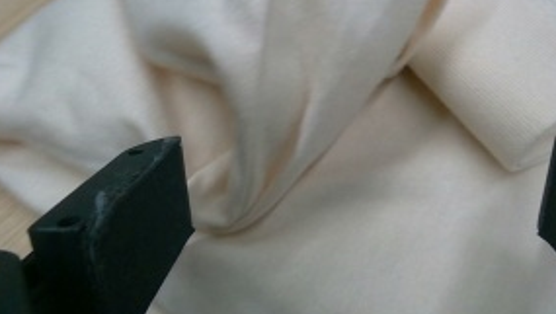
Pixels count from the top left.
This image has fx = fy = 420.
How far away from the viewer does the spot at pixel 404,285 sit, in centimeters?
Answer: 10.0 centimeters
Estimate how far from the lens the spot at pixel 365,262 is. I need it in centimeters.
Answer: 10.4 centimeters
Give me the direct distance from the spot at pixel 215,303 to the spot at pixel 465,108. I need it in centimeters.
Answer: 8.5 centimeters
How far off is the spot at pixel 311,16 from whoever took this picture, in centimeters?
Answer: 9.7 centimeters
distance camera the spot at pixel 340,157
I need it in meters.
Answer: 0.119 meters
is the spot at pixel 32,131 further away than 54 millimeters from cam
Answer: yep
